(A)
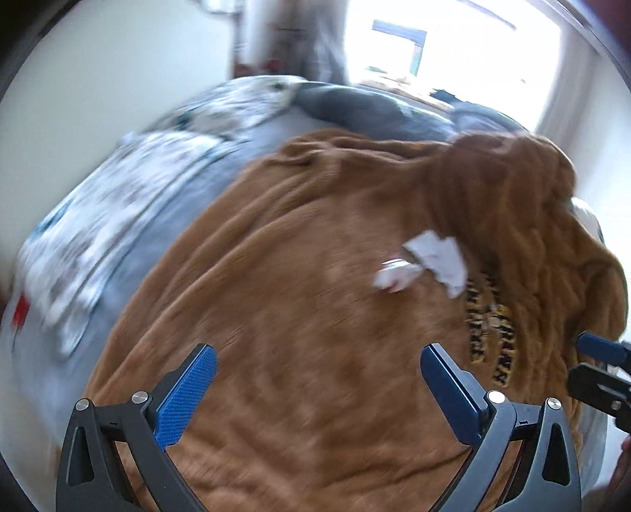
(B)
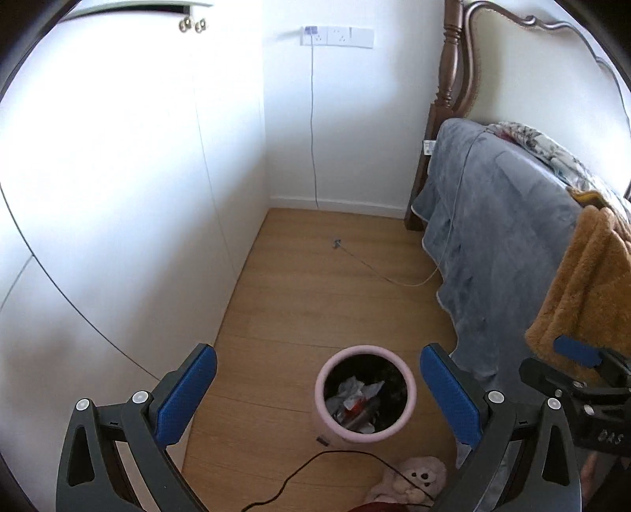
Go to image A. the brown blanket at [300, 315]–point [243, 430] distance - 6.6 inches
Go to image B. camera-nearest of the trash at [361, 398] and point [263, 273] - the trash at [361, 398]
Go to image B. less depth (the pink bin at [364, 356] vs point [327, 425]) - point [327, 425]
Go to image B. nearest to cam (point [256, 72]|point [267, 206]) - point [256, 72]
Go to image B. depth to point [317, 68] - 24.3 inches
